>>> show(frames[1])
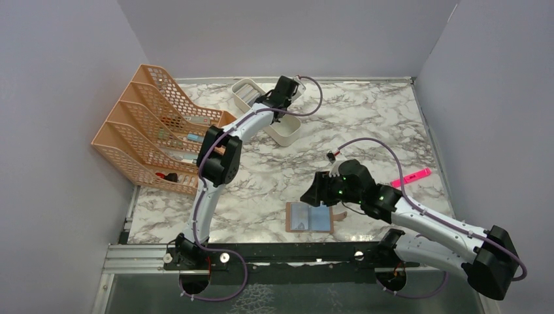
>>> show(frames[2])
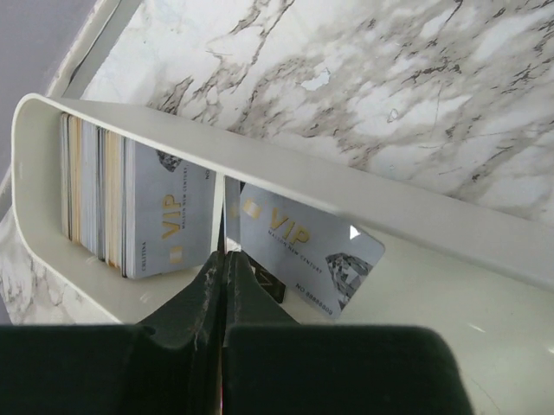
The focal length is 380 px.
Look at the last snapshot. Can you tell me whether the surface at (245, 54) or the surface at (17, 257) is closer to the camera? The surface at (245, 54).
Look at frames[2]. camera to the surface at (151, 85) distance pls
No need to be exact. Approximately 0.26 meters.
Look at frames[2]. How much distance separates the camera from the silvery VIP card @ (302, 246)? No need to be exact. Approximately 0.21 meters.
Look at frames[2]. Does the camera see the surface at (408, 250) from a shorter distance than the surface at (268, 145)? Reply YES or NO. YES.
